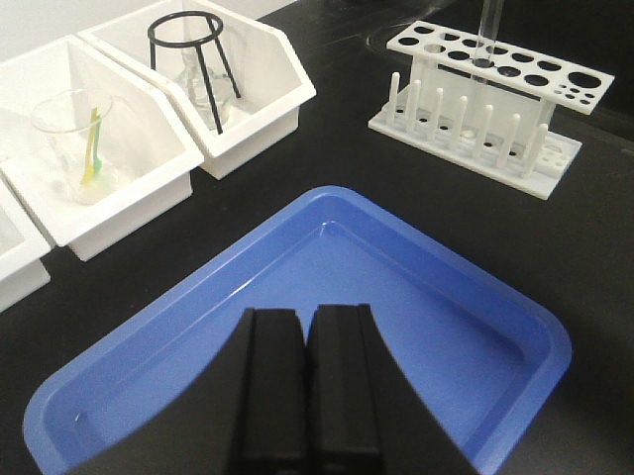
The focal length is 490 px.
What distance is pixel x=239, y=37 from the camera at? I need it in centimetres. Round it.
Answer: 59
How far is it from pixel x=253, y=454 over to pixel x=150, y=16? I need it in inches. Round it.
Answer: 26
